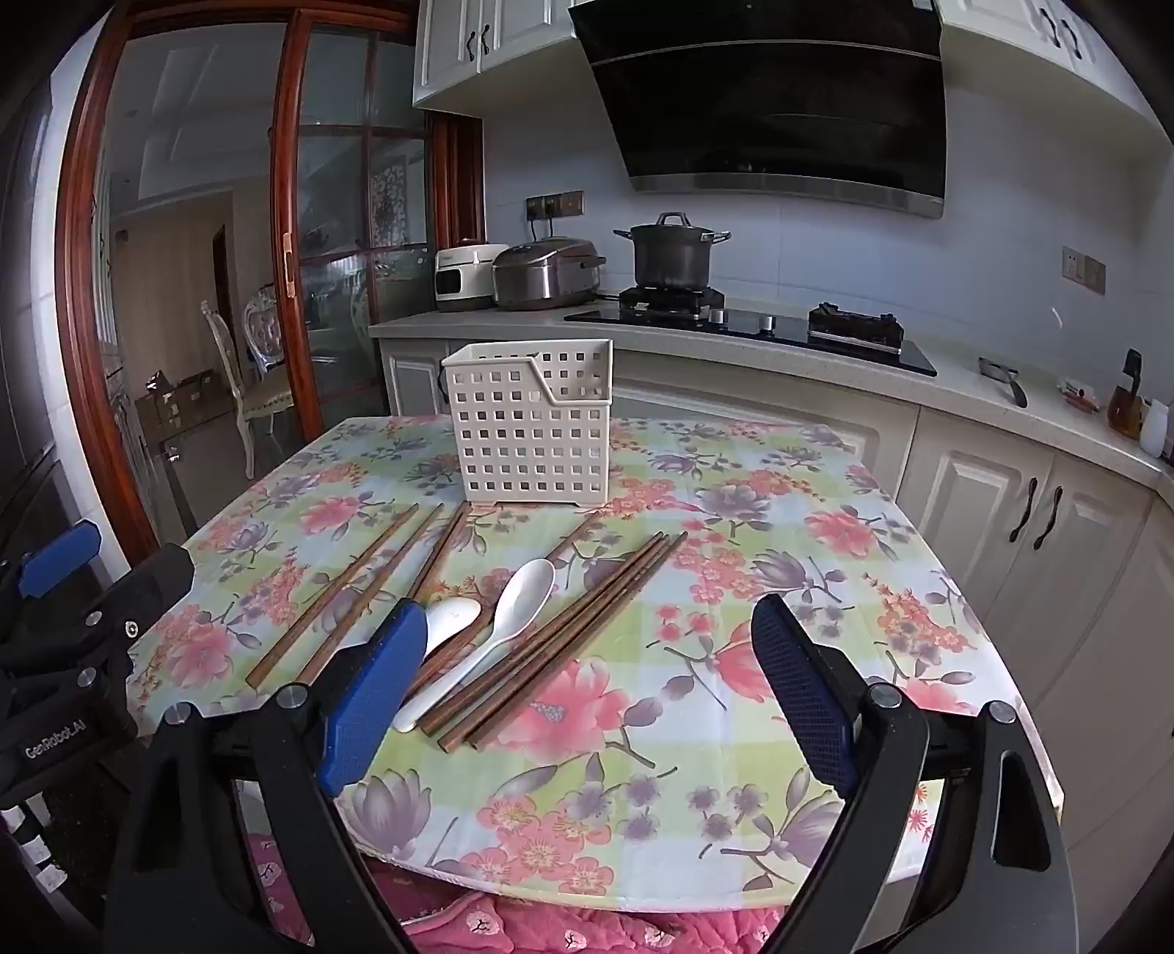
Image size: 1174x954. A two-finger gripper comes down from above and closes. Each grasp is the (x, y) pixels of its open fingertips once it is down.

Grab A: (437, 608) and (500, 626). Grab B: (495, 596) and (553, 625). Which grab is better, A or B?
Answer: B

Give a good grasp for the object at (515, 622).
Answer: [[495, 594], [558, 621]]

